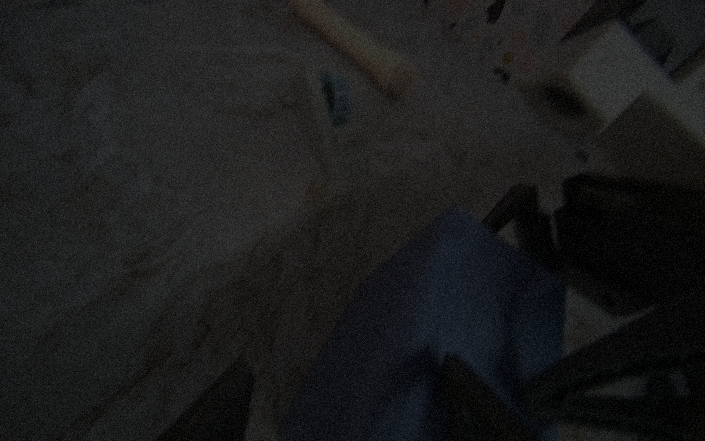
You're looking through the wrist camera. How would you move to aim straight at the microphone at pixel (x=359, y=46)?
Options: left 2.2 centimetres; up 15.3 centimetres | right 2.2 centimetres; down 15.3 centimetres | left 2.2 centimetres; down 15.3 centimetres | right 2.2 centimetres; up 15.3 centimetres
right 2.2 centimetres; up 15.3 centimetres
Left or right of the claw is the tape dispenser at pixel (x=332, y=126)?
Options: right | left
left
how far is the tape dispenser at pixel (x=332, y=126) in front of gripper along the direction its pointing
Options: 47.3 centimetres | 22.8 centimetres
22.8 centimetres
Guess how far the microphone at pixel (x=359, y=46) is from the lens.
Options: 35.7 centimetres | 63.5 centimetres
35.7 centimetres
